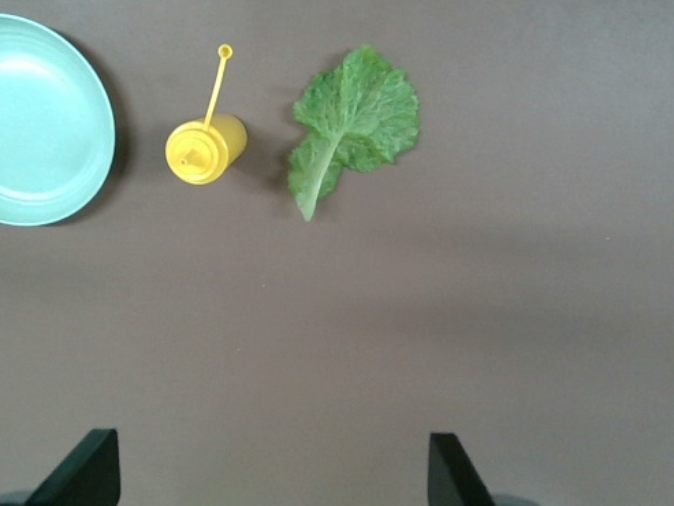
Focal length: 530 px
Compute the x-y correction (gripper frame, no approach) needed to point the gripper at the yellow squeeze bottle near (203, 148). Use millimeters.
left by 69 millimeters and up by 110 millimeters

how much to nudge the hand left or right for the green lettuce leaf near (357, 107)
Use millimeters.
right by 56 millimeters

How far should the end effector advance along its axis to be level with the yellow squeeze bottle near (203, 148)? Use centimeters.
24.2 centimeters

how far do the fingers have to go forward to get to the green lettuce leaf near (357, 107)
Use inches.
14.5 inches

